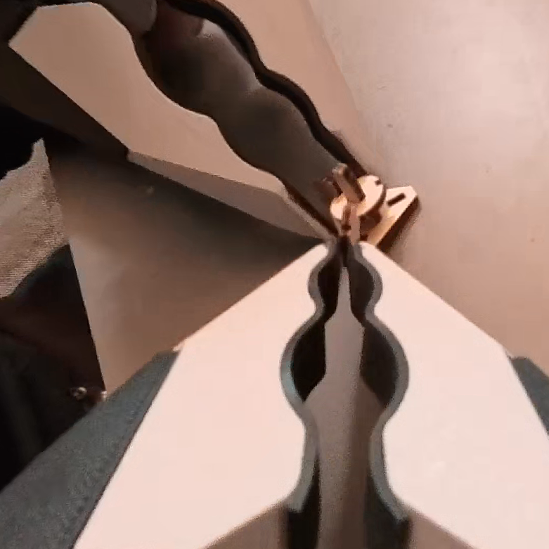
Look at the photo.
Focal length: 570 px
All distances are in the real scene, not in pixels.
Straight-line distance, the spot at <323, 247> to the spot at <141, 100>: 7.3 cm.
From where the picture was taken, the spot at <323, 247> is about 12.8 cm away.
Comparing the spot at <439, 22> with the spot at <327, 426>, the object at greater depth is the spot at <439, 22>.
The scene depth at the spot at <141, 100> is 16.5 cm.
